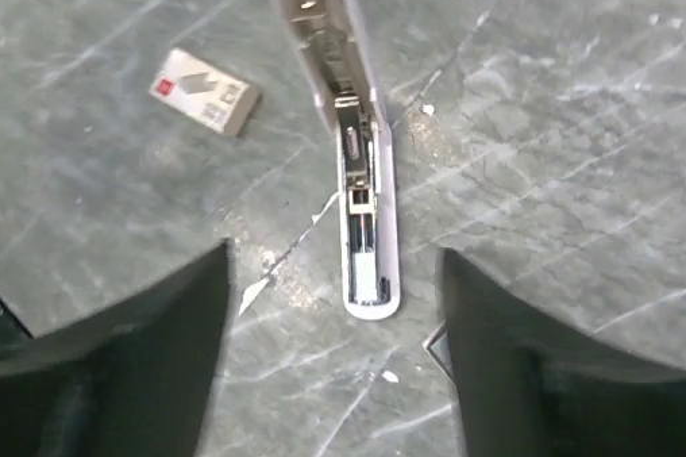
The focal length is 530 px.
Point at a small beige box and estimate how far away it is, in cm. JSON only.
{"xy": [197, 89], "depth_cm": 29.8}
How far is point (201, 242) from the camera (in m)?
0.31
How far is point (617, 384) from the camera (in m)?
0.05
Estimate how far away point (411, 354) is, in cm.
27.6
